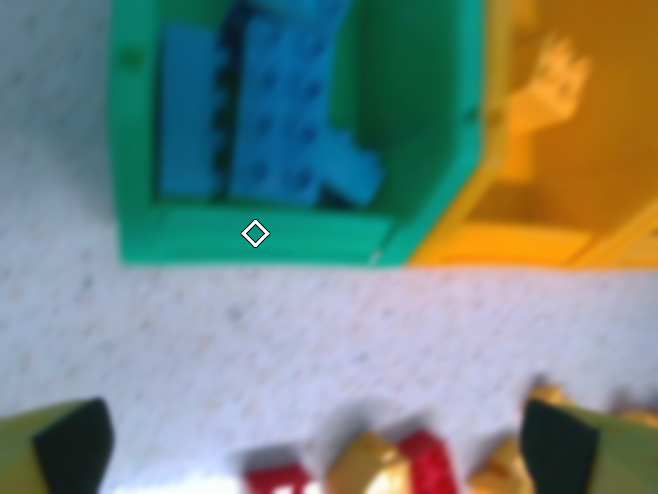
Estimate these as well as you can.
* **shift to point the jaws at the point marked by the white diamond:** left: 2.4 cm / up: 0.8 cm
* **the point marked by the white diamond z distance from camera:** 16.6 cm
